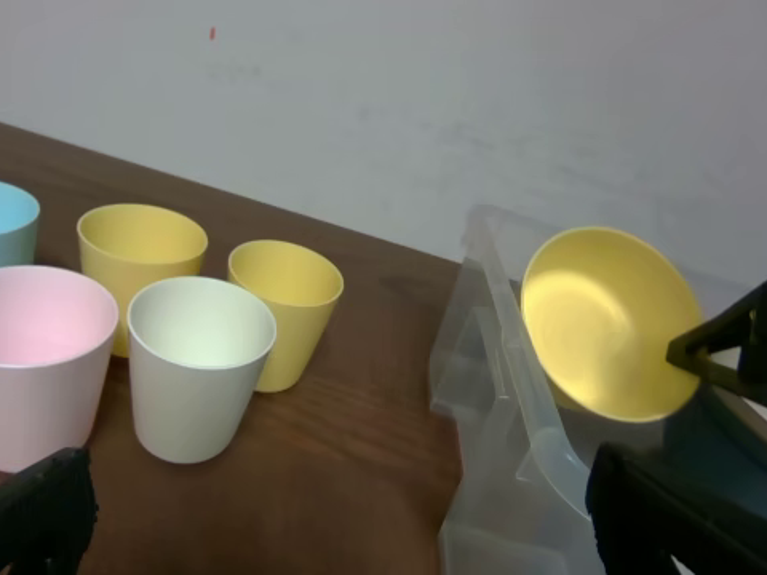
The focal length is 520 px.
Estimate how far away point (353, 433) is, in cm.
34.6
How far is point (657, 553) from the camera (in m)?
0.078
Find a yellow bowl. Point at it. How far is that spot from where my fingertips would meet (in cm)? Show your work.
Where the fingertips would meet: pixel (325, 472), depth ≈ 9.5 cm
Yellow bowl: pixel (609, 302), depth ≈ 34.1 cm
Ahead = object depth - fingertip depth = 34.1 - 9.5 = 24.6 cm
Right of the fingertips ≈ 18.5 cm
Down from the fingertips ≈ -2.5 cm
Straight-line distance = sqrt(ahead^2 + right^2 + down^2) = sqrt(24.6^2 + 18.5^2 + (-2.5)^2) = 30.9 cm
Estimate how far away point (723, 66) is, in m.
0.494
